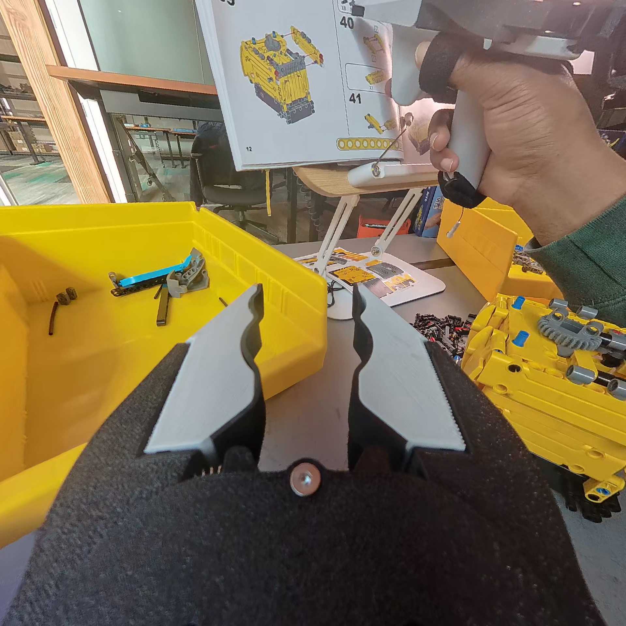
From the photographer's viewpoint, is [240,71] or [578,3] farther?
[240,71]

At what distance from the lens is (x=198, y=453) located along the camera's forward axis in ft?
0.199

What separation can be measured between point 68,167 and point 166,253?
2186 mm

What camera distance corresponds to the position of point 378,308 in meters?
0.112

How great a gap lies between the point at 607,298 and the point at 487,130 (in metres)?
0.138

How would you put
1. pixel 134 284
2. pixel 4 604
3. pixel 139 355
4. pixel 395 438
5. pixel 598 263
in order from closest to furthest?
pixel 395 438, pixel 4 604, pixel 598 263, pixel 139 355, pixel 134 284

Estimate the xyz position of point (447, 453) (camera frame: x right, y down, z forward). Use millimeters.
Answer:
(31, 32, 61)

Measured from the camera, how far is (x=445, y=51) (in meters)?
0.167

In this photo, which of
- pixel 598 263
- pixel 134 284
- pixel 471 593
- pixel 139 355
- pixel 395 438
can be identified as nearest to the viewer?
pixel 471 593

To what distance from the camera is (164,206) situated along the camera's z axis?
0.339 m

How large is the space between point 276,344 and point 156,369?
17.9 centimetres

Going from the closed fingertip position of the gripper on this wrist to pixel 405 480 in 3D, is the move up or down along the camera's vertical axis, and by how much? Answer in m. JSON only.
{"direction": "down", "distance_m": 0.048}

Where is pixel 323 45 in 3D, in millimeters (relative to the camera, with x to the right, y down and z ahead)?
(8, -209, 205)

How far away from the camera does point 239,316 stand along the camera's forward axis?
0.347 feet

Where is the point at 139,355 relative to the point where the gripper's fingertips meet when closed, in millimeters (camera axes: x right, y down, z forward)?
(-163, 55, 94)

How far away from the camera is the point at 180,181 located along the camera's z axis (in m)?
3.842

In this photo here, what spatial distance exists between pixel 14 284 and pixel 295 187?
181.6 centimetres

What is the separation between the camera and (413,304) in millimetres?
370

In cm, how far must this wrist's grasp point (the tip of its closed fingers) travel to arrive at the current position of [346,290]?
23.2

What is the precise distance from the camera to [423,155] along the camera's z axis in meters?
0.307

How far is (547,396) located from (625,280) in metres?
0.098

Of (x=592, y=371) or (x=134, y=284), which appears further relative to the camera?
(x=134, y=284)

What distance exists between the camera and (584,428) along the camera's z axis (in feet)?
0.465

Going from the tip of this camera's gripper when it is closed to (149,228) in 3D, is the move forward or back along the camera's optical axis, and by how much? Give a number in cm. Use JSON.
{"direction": "forward", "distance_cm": 18.3}

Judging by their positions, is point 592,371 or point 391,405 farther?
point 592,371

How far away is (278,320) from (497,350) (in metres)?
0.170

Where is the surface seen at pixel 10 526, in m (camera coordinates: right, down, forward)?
(-0.129, 0.091, 0.112)
